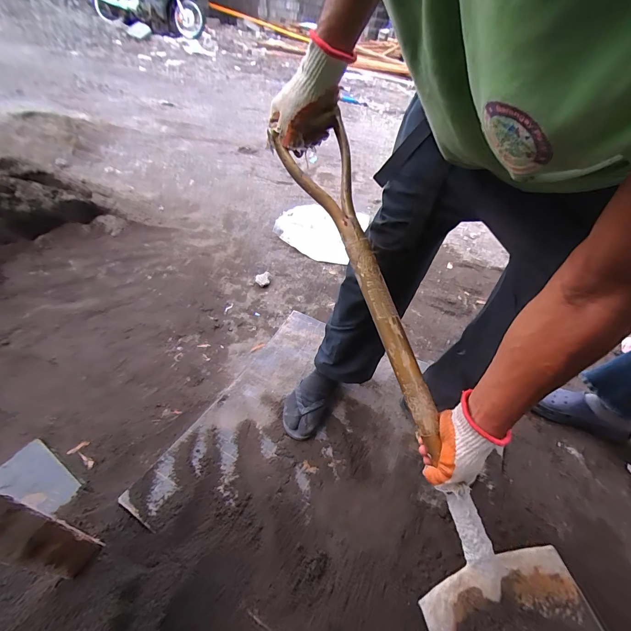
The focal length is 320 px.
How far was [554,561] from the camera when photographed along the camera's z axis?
0.472 metres

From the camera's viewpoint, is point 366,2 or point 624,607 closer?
point 366,2

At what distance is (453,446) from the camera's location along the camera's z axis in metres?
0.425

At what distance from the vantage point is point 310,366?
93.7cm

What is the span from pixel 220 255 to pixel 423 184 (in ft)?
3.238

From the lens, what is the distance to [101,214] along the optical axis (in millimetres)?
1279

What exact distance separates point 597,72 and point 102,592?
716 mm

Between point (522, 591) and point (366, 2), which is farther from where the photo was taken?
point (522, 591)

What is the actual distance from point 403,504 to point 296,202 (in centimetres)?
145.8

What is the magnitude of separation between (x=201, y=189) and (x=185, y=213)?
27.0 centimetres

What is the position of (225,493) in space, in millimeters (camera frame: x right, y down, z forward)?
(-182, 361, 646)

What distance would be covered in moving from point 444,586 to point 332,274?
0.978 m

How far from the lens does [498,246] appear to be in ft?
4.855

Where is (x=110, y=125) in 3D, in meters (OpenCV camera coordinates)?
(-1.265, -1.169, 1.964)

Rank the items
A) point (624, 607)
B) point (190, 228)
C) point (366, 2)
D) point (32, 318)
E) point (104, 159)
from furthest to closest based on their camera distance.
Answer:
point (104, 159) → point (190, 228) → point (32, 318) → point (624, 607) → point (366, 2)

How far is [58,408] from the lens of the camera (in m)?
0.797

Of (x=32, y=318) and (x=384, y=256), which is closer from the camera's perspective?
(x=384, y=256)

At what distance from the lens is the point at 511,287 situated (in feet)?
1.538

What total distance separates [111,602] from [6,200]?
1248 millimetres

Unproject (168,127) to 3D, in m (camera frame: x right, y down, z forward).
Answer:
(-0.988, -1.267, 2.149)

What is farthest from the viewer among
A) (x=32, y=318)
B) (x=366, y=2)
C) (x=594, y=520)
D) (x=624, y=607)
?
(x=32, y=318)

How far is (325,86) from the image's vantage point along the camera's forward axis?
1.439 ft

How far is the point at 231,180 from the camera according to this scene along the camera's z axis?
70.83 inches
